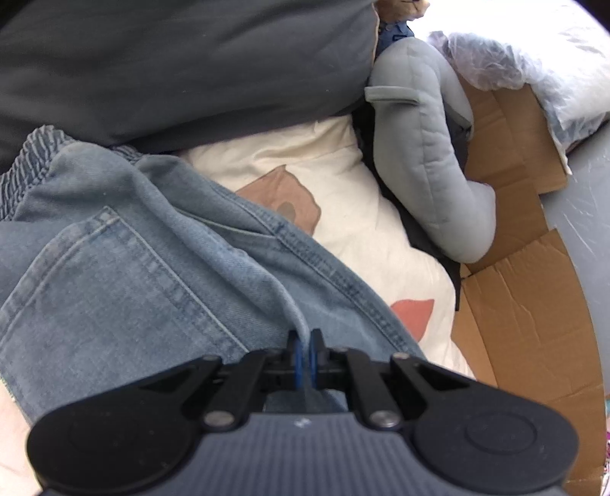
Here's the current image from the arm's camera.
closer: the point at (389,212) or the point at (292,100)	point at (292,100)
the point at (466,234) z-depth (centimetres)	28
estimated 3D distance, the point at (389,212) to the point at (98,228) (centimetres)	26
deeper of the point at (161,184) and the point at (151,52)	point at (161,184)
